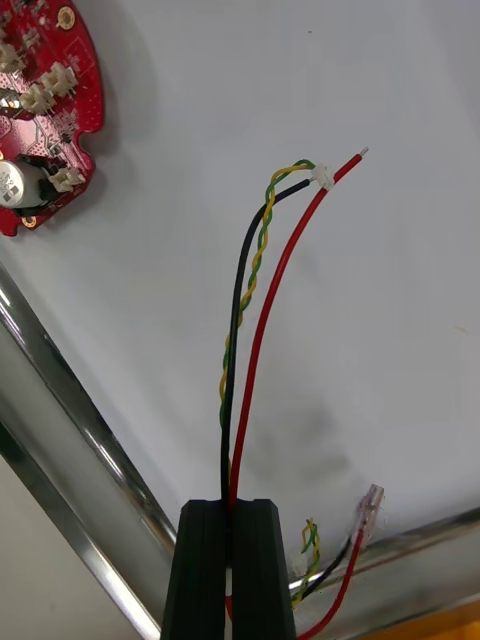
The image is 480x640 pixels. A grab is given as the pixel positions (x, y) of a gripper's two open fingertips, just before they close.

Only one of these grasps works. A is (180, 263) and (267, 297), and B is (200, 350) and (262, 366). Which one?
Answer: B

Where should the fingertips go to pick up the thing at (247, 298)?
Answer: [[194, 280], [271, 399]]

